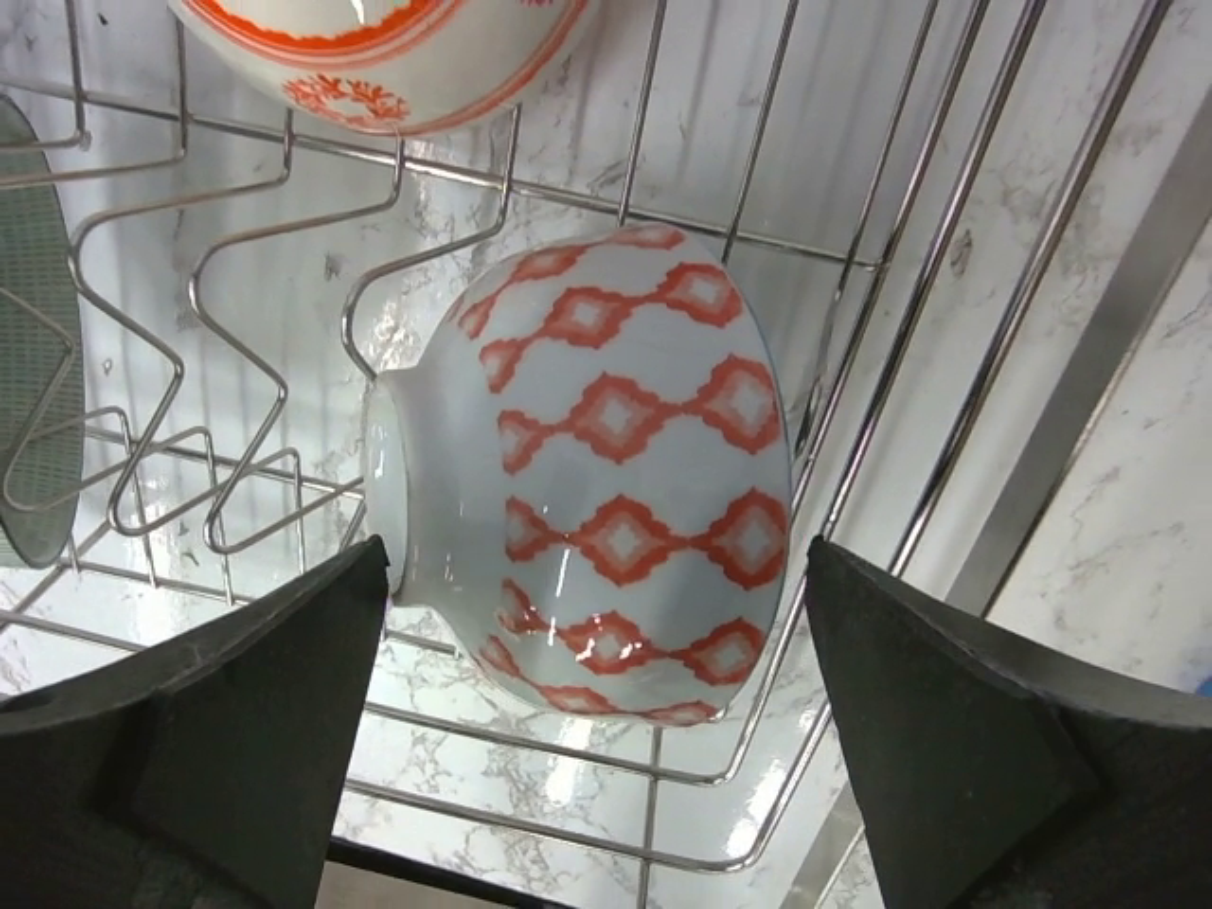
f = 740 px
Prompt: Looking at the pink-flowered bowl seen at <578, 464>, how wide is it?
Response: About 3.3 inches

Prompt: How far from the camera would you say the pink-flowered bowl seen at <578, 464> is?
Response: About 4.9 inches

